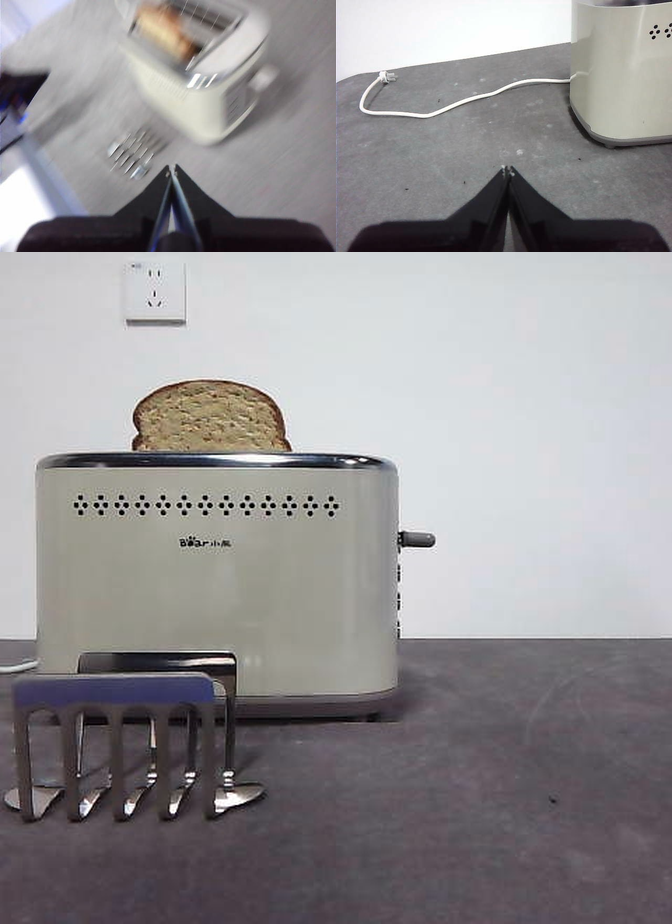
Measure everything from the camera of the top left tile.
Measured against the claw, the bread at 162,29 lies left.
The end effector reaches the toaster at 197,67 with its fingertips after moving 3.6 centimetres right, 2.5 centimetres up and 24.5 centimetres forward.
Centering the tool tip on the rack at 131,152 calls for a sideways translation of 8.6 centimetres left.
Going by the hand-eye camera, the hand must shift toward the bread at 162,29 up.
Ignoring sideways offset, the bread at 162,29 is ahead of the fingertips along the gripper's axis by 31.8 centimetres.
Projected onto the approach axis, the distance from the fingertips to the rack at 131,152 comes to 34.6 centimetres.
